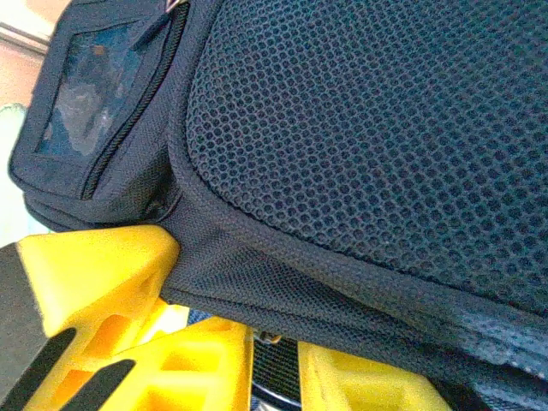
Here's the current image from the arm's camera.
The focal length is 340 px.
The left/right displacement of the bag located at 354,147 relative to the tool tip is 1.7 centimetres right.
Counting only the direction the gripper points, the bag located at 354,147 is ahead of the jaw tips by 0.5 centimetres.
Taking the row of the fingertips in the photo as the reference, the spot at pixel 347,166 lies above it.
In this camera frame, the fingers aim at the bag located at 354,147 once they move up.
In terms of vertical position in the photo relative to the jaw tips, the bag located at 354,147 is further up.
